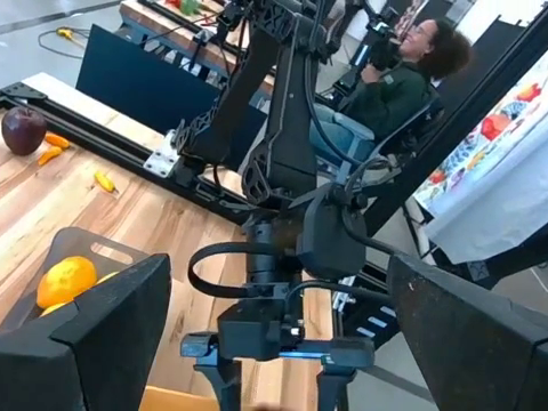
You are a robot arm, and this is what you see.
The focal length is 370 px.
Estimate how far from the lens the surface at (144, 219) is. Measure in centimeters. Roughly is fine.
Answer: About 64 cm.
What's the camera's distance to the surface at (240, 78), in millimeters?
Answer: Looks like 568 mm.
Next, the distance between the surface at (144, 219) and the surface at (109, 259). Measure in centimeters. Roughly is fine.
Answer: About 17 cm, straight-line.
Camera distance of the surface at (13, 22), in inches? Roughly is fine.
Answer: Its depth is about 107 in.
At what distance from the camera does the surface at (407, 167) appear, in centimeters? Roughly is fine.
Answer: Maybe 68 cm.
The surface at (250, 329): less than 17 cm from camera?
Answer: nope
